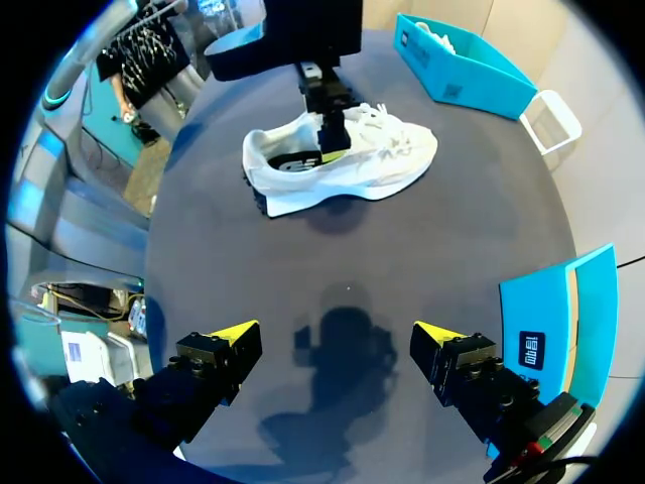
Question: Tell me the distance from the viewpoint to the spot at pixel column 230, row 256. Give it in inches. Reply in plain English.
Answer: Looking through the camera, the spot at pixel column 230, row 256 is about 11.6 inches away.

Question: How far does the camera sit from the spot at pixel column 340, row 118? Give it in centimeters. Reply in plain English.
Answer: The distance between the lens and the spot at pixel column 340, row 118 is 14.6 centimeters.

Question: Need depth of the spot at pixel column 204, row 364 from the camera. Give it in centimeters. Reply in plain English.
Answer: In camera coordinates, the spot at pixel column 204, row 364 has a depth of 6.0 centimeters.

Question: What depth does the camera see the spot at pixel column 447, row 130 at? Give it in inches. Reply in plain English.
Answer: The depth of the spot at pixel column 447, row 130 is 13.4 inches.

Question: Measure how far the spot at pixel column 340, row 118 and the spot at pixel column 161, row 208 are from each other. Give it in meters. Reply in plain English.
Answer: The 3D distance between the spot at pixel column 340, row 118 and the spot at pixel column 161, row 208 comes to 0.410 meters.

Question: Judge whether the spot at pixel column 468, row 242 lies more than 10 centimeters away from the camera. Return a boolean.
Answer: True

